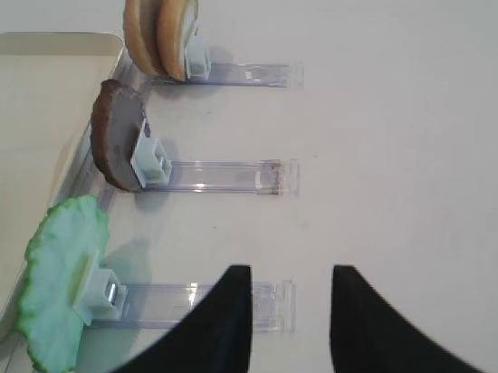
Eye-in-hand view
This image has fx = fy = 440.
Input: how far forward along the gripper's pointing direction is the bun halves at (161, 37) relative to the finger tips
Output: 34.6 centimeters
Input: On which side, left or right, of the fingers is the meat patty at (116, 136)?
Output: Left
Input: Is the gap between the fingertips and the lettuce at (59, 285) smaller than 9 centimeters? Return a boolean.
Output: False
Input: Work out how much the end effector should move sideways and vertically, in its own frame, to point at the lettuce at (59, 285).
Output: 14.0 centimeters left, then 7.7 centimeters down
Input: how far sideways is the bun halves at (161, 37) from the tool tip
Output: 12.1 centimeters left
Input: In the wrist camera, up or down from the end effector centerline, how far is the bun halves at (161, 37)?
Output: 5.9 centimeters up
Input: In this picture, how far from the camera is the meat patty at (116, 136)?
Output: 34.0 centimeters
